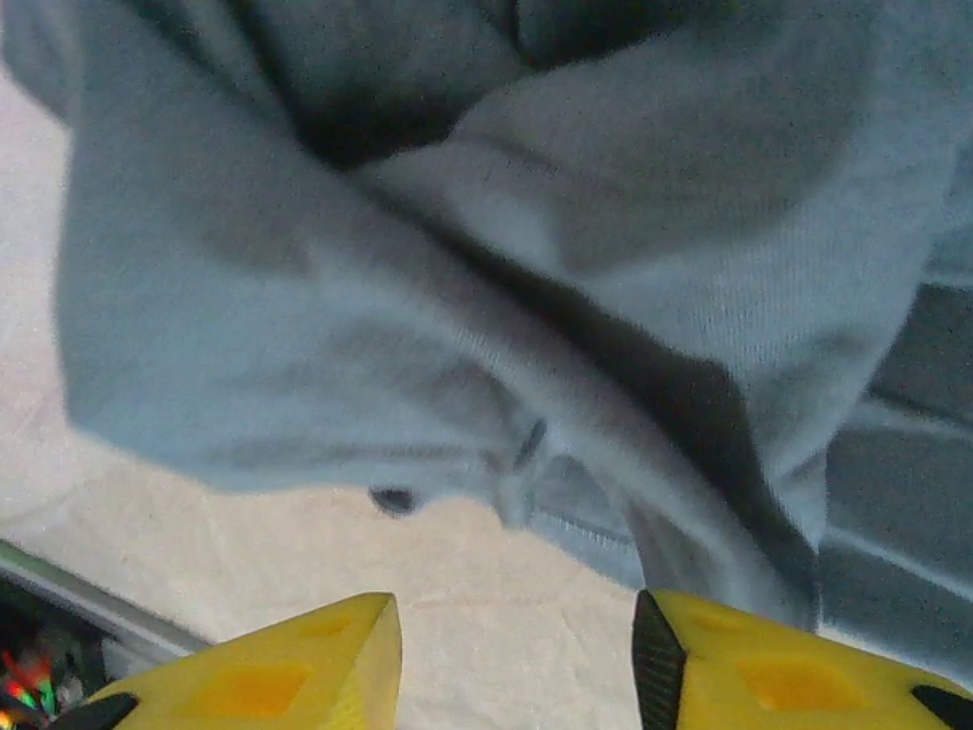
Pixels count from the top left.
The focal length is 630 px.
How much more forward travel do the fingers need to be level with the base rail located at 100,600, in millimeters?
About 157 millimeters
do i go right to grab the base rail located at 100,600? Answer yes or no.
No
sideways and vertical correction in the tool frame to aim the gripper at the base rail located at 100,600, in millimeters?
Left 199 millimeters and down 154 millimeters
